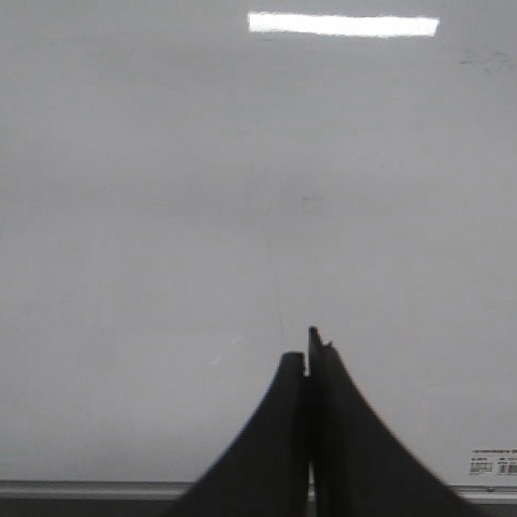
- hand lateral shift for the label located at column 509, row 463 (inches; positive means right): 6.3
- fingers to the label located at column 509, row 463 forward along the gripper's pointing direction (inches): 9.5
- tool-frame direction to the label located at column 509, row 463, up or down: down
